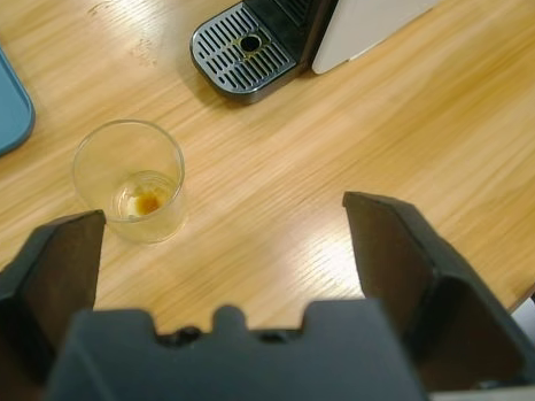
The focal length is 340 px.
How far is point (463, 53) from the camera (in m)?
0.35
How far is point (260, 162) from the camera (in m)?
0.31
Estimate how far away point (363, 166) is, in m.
0.32
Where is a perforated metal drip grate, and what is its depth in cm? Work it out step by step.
Location: (237, 51)
Edges: (209, 20), (265, 85)
Span in the image = √((265 − 209)² + (85 − 20)²) = 86 px
True span ≈ 8.2 cm
Depth = focal length × true span / span in the image = 340 × 8.2 / 86 = 32.4 cm
